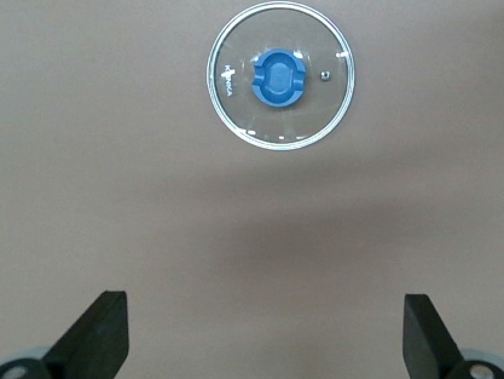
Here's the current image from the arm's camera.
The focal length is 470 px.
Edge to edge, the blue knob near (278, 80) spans 0.053 m.
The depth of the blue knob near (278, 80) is 0.500 m.
